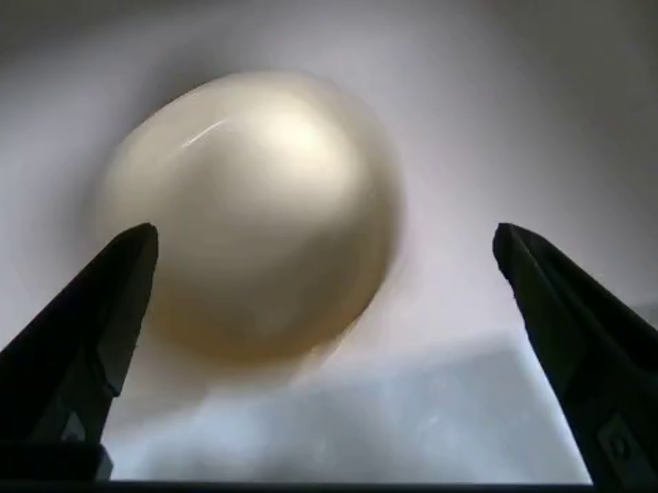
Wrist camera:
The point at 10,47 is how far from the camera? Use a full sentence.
The camera sees the point at 10,47 at a depth of 0.248 m.
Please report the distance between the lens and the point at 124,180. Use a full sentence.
The camera sees the point at 124,180 at a depth of 0.215 m.
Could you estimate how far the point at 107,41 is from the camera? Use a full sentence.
In camera coordinates, the point at 107,41 has a depth of 0.236 m.
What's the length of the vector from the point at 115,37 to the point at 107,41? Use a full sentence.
The Euclidean distance from the point at 115,37 to the point at 107,41 measures 0.005 m.
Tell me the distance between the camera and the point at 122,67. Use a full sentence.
Looking through the camera, the point at 122,67 is about 0.230 m away.
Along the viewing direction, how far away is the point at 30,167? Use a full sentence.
The point at 30,167 lies at roughly 0.226 m from the camera.
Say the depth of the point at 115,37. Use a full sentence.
Along the camera's viewing axis, the point at 115,37 is 0.235 m out.
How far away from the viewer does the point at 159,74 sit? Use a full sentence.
The point at 159,74 appears at a camera distance of 0.226 m.
